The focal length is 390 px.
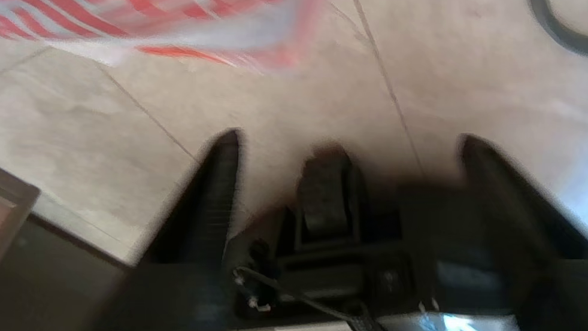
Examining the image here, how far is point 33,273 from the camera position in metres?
0.69

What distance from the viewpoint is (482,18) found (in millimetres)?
383

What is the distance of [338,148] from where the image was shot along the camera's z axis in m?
0.56

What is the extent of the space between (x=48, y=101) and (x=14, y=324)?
1.183 feet

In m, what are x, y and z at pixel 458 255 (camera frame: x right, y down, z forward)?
(0.172, 0.094, 0.395)

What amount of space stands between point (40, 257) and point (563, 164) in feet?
2.84

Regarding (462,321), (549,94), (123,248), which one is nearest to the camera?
(462,321)

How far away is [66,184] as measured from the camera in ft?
2.23

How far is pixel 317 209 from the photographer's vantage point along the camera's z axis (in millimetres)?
471

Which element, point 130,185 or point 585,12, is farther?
point 130,185

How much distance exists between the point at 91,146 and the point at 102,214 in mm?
178

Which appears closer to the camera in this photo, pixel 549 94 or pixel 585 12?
pixel 585 12

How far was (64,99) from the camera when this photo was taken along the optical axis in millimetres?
539

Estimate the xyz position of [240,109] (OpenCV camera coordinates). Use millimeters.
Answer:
(-70, -74, 517)

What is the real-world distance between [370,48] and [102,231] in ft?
2.06

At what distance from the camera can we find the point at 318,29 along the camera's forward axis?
41.4 cm

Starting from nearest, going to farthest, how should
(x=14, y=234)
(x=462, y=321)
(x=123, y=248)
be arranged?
(x=462, y=321) < (x=14, y=234) < (x=123, y=248)

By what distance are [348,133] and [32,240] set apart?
0.58 m

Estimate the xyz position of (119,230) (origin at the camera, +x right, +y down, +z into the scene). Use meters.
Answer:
(-0.332, 0.124, 0.768)

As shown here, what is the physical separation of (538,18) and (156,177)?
0.57 metres

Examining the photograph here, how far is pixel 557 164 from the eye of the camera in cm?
54.2

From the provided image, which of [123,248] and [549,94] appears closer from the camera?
[549,94]

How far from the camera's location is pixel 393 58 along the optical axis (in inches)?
16.96
